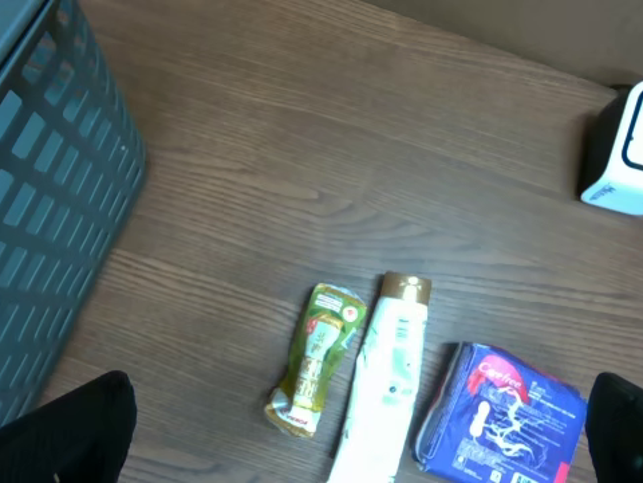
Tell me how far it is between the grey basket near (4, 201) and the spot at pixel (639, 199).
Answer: Approx. 55.8 centimetres
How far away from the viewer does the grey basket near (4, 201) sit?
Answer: Approx. 25.5 centimetres
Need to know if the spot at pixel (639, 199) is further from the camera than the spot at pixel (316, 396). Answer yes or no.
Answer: Yes
